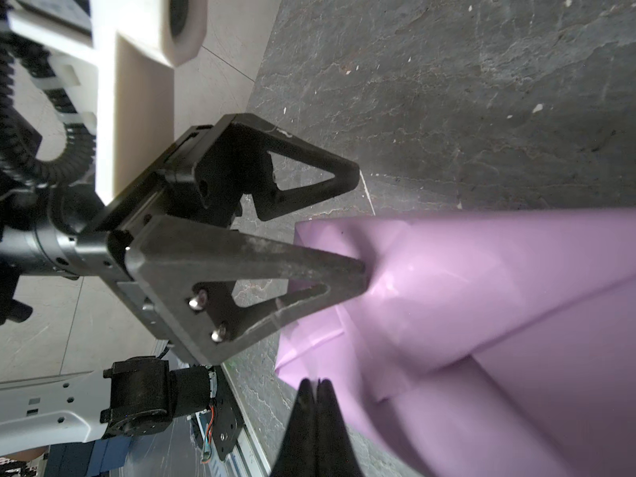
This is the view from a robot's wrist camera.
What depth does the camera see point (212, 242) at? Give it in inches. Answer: 3.6 inches
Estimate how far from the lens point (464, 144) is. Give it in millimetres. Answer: 218 millimetres
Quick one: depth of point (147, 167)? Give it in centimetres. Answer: 11.8 centimetres
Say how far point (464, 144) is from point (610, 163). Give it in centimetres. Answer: 8.6 centimetres
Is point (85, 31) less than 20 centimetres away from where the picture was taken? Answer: yes
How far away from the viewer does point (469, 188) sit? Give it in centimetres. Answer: 21.0 centimetres
